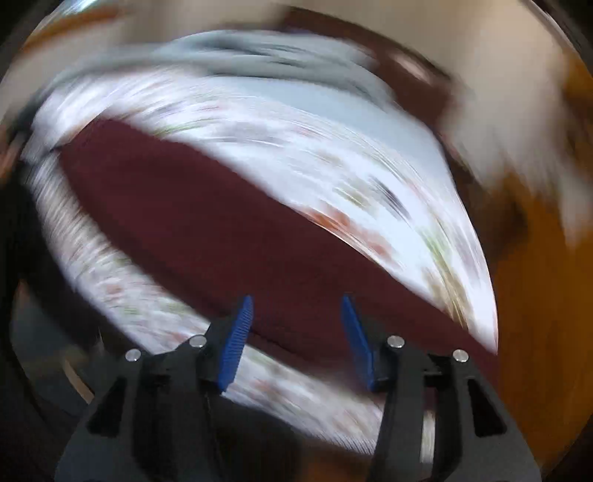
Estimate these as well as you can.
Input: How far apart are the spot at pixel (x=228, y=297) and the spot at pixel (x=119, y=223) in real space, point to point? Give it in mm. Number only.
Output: 191
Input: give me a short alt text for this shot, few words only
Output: Gripper facing a bed with floral bedding
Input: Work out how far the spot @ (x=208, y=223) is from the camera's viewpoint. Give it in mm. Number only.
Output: 291
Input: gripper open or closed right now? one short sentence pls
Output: The gripper is open.
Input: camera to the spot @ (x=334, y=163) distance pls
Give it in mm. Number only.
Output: 487
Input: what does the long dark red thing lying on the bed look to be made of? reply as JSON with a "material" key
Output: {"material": "fabric"}
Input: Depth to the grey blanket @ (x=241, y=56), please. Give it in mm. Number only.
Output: 809
